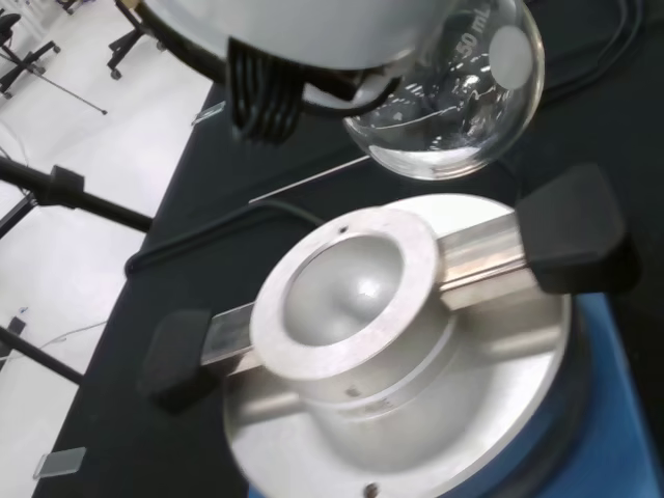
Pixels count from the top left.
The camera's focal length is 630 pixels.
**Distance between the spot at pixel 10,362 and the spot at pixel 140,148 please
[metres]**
About 1.155 metres, straight-line.

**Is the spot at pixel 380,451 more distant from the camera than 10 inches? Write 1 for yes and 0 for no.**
0

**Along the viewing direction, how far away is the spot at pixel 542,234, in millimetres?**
Somewhere near 195 millimetres.

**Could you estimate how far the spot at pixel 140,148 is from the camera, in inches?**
That's 118.3 inches.

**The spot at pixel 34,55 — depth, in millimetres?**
That's 4782 millimetres.

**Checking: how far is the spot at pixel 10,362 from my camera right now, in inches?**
Its depth is about 90.7 inches.

